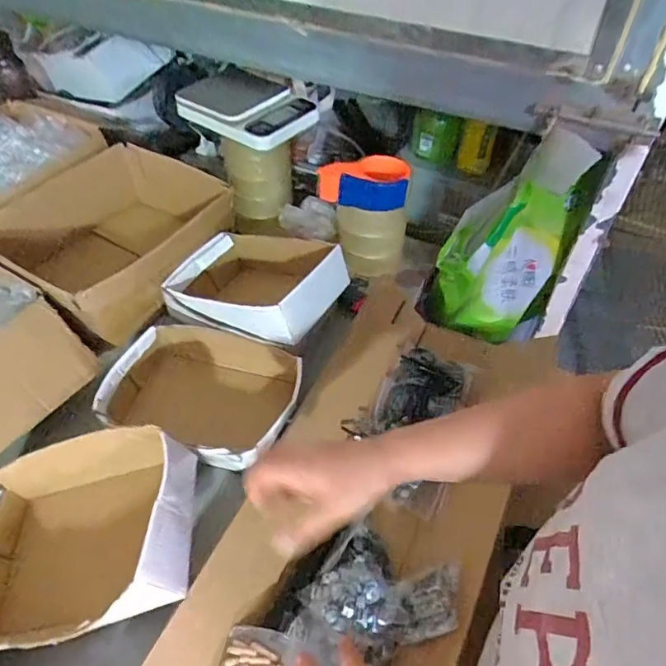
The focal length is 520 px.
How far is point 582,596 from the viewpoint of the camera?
29.3 cm

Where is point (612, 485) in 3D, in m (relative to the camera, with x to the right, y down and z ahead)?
(0.165, 0.090, 0.305)

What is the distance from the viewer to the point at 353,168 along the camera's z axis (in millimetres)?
851

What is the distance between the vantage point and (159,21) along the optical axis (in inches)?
37.92

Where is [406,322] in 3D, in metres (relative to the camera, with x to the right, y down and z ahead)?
(0.119, -0.017, 0.828)

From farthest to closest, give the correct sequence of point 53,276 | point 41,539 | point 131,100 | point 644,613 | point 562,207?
point 131,100 → point 53,276 → point 562,207 → point 41,539 → point 644,613

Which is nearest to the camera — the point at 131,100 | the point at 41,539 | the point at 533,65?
the point at 41,539

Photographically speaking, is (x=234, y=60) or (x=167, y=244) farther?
(x=234, y=60)

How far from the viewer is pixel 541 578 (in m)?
0.34

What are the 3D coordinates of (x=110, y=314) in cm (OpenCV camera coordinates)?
(-31.0, -2.6, 71.9)

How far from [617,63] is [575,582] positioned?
580 millimetres

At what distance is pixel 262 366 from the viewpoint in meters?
0.74

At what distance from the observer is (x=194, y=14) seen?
0.91 metres

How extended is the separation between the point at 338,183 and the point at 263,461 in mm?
500

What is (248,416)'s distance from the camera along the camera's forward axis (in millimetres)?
775

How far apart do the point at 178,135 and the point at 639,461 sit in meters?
1.17

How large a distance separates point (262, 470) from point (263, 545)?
6.62 inches

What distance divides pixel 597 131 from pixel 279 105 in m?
0.49

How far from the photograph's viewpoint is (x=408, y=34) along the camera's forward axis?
0.69 meters

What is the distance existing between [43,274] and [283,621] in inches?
26.83

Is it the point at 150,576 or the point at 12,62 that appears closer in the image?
the point at 150,576

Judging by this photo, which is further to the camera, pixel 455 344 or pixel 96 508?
pixel 455 344

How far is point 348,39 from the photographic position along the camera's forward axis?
2.486 ft
